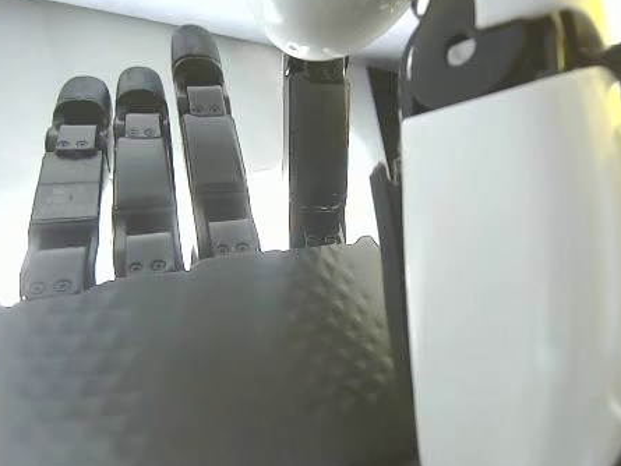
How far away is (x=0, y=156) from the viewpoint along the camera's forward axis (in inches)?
11.31

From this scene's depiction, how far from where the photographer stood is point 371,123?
0.536 m

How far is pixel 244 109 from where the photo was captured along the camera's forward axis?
15.76 inches

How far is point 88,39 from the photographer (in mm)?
321

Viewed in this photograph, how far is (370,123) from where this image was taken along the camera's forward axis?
0.534 meters

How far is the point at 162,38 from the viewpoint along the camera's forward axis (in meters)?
0.356

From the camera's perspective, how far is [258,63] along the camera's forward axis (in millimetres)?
411
